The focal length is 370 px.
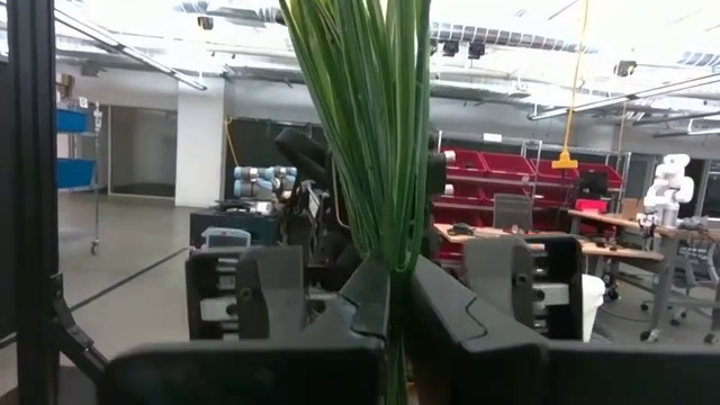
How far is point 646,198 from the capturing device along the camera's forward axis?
298.3cm

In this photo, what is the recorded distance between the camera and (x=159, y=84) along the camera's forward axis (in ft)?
16.729

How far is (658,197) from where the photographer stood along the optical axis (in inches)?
114.58

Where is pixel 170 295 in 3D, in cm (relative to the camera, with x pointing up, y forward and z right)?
(-79.4, 314.6, -166.8)

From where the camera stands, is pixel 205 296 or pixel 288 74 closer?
pixel 205 296

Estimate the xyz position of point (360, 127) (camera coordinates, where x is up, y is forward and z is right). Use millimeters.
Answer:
(22, 104, 0)

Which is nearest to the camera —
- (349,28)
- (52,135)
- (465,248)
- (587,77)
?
(349,28)

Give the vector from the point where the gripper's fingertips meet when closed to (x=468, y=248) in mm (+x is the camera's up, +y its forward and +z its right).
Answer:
(0, 46, 35)

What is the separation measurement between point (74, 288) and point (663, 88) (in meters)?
6.579

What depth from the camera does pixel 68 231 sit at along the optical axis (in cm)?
385.4

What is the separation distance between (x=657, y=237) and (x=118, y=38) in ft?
19.323

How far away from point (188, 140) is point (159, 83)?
872 mm

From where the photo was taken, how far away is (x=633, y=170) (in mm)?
4723

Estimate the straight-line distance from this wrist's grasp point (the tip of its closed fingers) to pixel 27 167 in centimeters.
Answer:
54.7

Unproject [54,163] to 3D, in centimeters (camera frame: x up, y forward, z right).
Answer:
(5.3, 46.5, -39.8)

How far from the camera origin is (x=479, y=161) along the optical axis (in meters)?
4.018

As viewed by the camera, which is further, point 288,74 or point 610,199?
point 288,74

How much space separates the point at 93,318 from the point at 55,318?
2743 millimetres

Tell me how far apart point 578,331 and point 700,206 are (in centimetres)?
610.3

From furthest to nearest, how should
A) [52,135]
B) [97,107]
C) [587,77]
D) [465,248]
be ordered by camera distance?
[587,77], [97,107], [52,135], [465,248]

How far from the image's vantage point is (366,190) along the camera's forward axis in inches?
4.20

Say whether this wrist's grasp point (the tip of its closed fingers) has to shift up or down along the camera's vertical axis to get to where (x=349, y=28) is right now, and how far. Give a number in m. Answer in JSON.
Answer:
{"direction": "up", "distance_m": 0.066}

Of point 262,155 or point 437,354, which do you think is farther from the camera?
point 262,155

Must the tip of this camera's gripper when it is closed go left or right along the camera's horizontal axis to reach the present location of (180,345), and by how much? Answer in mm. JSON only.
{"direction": "left", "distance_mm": 28}

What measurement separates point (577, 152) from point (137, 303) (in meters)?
5.287

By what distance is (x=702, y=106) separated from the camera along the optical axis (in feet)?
15.283

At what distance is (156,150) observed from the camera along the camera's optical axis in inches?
203.27
